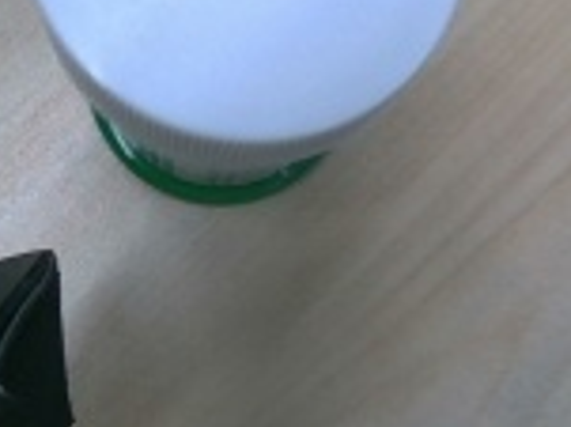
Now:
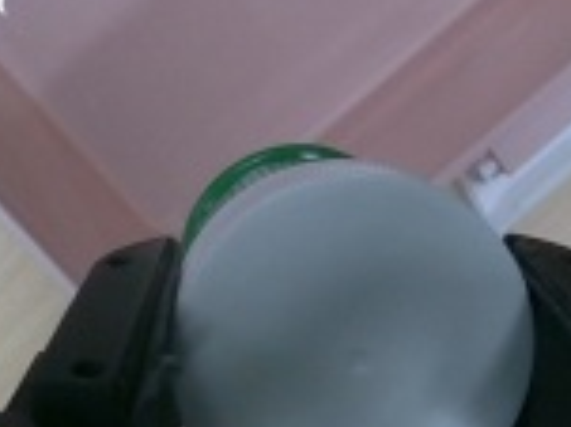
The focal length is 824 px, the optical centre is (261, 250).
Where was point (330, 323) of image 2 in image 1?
moved
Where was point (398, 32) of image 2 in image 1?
out of view
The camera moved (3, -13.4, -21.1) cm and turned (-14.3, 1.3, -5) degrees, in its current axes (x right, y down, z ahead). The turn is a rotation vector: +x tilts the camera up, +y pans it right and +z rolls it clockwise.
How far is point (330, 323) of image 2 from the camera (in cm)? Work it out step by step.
Match in image 1: it moved, so can't triangulate
Depth ≈ 9.0 cm
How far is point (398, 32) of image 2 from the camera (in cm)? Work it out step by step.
Match in image 1: out of view, so can't triangulate
Depth ≈ 30.4 cm
